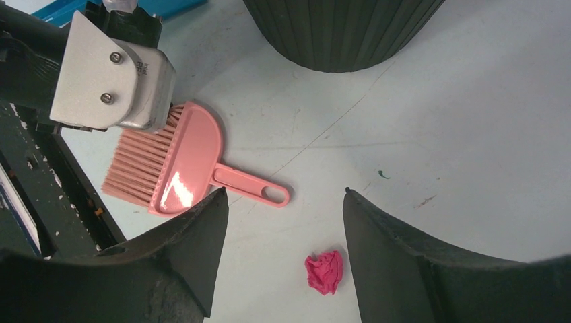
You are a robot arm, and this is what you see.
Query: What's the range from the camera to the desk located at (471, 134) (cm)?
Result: 27.2 cm
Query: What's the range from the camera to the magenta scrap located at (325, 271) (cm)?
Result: 26.2 cm
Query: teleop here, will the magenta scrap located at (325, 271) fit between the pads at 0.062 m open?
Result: Yes
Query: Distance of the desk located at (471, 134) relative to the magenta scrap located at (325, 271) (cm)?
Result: 18.8 cm
